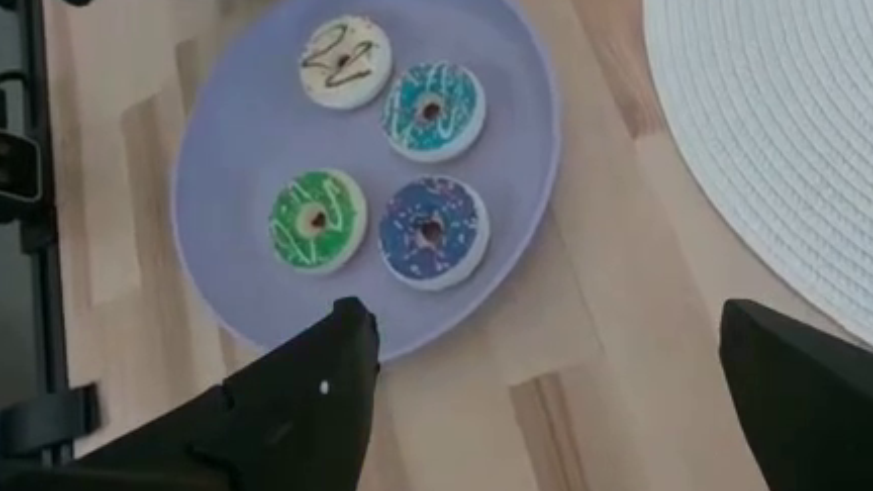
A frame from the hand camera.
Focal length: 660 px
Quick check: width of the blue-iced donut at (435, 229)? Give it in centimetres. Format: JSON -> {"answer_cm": 4.9}
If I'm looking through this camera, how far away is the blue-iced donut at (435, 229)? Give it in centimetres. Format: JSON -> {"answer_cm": 28.2}
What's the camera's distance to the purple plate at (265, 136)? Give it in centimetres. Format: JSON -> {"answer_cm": 33.7}
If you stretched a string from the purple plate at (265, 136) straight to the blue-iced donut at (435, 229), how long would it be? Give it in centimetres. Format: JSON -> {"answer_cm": 11.6}
